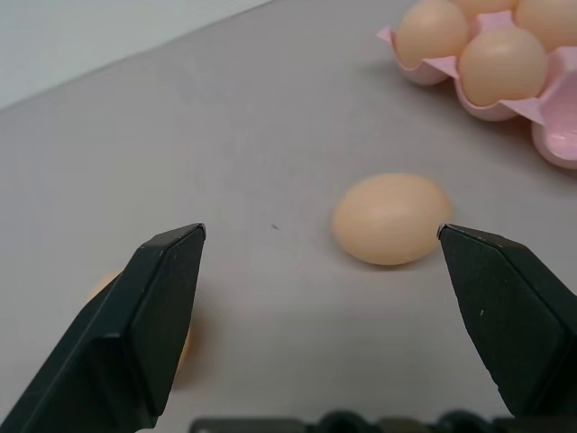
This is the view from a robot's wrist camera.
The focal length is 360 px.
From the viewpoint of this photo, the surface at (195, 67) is 25.6 centimeters away.
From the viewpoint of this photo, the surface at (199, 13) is 29.6 centimeters away.
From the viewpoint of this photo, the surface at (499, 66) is 16.5 centimeters away.
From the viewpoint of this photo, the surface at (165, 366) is 7.1 centimeters away.
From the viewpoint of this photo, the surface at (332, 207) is 18.0 centimeters away.
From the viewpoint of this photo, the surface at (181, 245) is 8.3 centimeters away.
